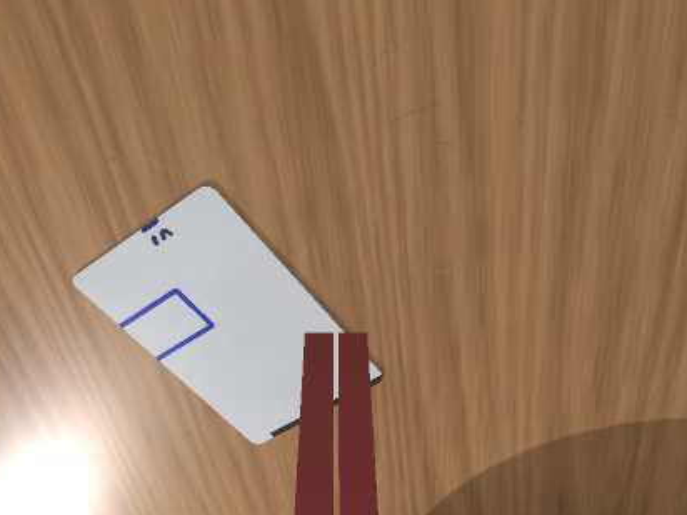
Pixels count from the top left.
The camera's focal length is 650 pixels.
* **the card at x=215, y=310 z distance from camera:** 19.3 cm
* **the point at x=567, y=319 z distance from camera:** 19.7 cm
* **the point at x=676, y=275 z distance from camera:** 18.9 cm
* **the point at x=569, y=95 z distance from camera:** 16.0 cm
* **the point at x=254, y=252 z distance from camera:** 18.2 cm
